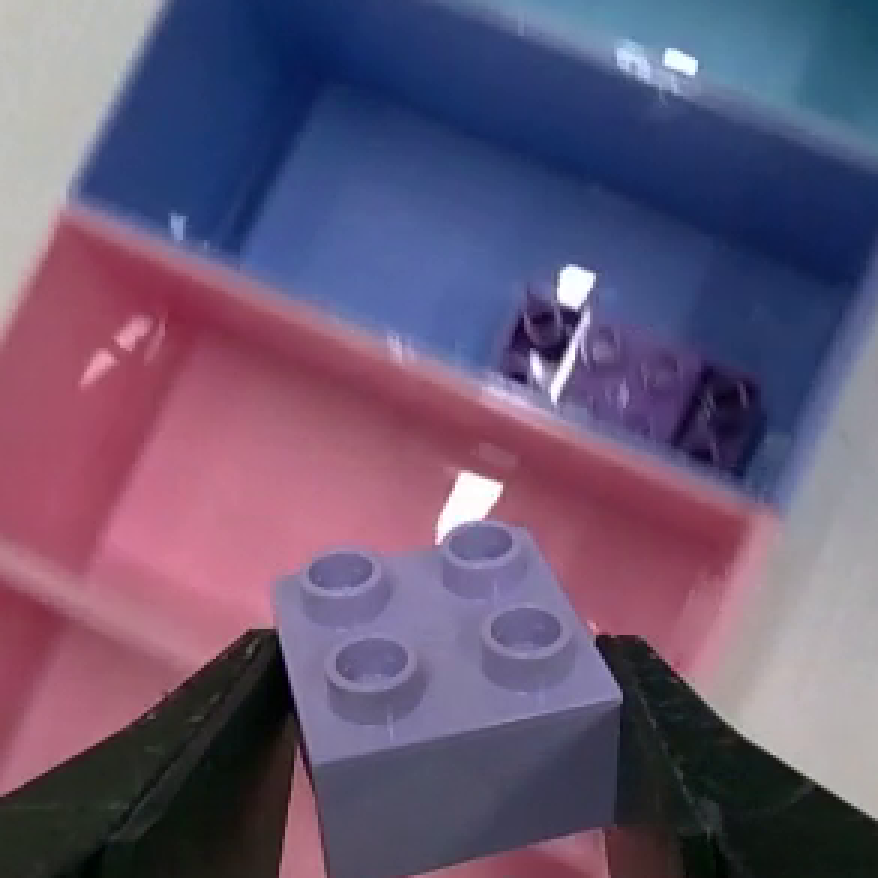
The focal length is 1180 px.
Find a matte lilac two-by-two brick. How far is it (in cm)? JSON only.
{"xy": [430, 690], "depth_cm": 12.4}
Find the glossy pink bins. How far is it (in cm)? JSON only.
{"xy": [271, 441], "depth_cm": 31.2}
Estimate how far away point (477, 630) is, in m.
0.133
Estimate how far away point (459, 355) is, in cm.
30.8
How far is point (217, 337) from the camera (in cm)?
31.3
